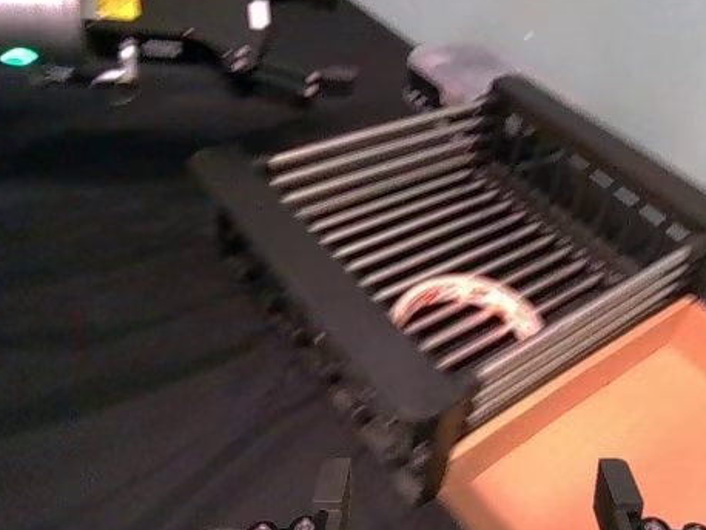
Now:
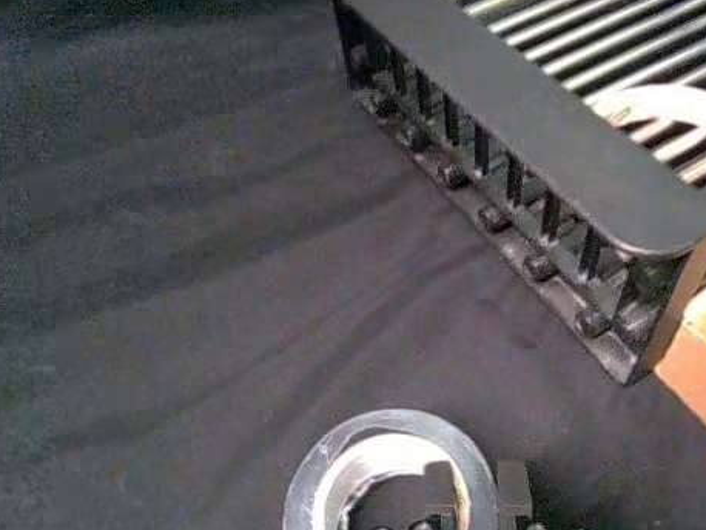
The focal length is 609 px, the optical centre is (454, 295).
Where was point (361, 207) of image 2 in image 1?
[222, 357]
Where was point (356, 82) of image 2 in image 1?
[227, 253]
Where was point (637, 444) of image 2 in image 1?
out of view
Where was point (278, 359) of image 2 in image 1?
[140, 485]
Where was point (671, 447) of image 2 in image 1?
out of view
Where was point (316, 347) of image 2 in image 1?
[174, 475]
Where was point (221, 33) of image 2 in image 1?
[112, 195]
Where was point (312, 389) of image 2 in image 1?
[167, 510]
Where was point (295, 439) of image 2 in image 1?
out of view
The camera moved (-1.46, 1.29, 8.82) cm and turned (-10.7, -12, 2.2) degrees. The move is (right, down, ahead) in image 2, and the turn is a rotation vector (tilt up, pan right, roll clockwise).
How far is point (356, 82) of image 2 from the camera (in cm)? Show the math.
Match in image 1: (227, 253)
Lens distortion: small
Corrected for the turn = (227, 253) rotated by (10.7, 12, -2.2) degrees = (356, 147)
Shift in y = 147 - 82 = 65 px
Pixels from centre = 147 - 295 = -148 px
Depth = (focal length · move down - pixels from centre · move ahead) / shift = (609 · 1.29 - (-148) · 8.82) / 65 = (785.61 - (-1305.36)) / 65 = 2090.97 / 65 = 32.2 cm
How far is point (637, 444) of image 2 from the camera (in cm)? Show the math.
Match in image 1: out of view, so can't triangulate
Estimated depth ≈ 21.0 cm
